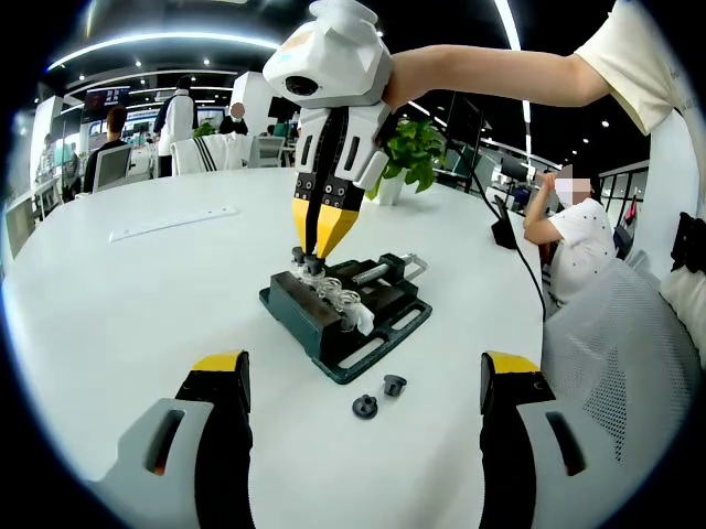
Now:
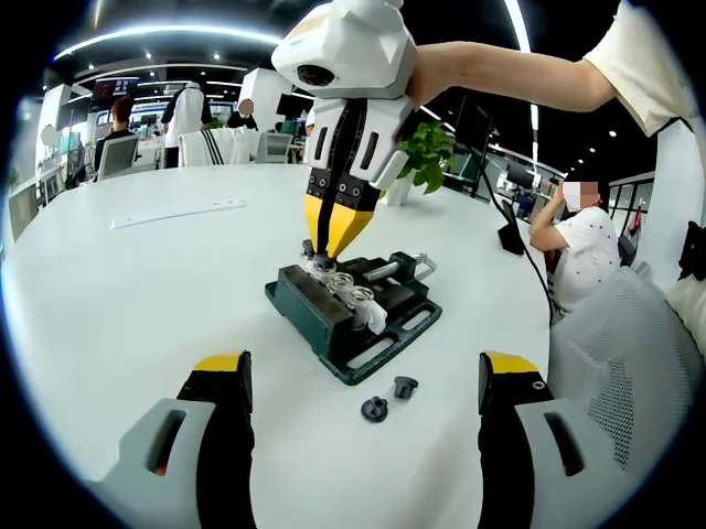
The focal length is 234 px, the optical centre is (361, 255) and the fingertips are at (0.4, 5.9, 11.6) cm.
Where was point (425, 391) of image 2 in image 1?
[416, 389]
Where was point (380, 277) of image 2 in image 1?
[368, 279]
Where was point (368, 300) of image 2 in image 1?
[356, 303]
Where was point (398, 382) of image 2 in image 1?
[387, 381]
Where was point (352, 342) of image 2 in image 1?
[342, 343]
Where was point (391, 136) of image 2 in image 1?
[370, 139]
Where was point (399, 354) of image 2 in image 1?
[389, 353]
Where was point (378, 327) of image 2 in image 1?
[367, 329]
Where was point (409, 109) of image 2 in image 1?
[387, 113]
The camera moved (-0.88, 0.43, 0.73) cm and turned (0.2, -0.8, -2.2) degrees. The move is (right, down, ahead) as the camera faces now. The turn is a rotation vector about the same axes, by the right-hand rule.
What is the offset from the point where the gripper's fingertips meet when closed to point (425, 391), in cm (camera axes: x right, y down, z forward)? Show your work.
Same point in image 1: (416, 389)
Lens distortion: too large to triangulate
Depth ≈ 15.9 cm
Right of the camera ≈ 5.1 cm
Down from the camera ≈ 11.0 cm
From the fingertips = (right, down, depth) - fingertips = (5.1, 11.0, 15.9) - (0.4, 5.9, 11.6) = (4.7, 5.1, 4.3) cm
Is that point where the fingertips would close? no
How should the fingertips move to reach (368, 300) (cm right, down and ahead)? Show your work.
Same point in image 1: (356, 303)
Lens distortion: small
Without the rotation = (356, 303) rotated by (-0.2, 0.8, 2.2) degrees = (357, 304)
Parallax in x = 357 - 368 = -11 px
Pixels from centre = 357 - 361 = -4 px
Depth = (focal length * move right - pixels from centre * move ahead) / parallax = (234 * (-0.88) - (-4) * 0.73) / (-11) = (-205.92 - (-2.92)) / (-11) = -203 / (-11) = 18.5 cm
Right of the camera = (x - centre x) * depth / focal length = (368 - 361) * 18.5 / 234 = 0.6 cm
Down from the camera = (y - centre y) * depth / focal length = (300 - 255) * 18.5 / 234 = 3.6 cm
From the fingertips = (right, down, depth) - fingertips = (0.6, 3.6, 18.5) - (0.4, 5.9, 11.6) = (0.2, -2.3, 6.9) cm
Is that point where the fingertips would close? no
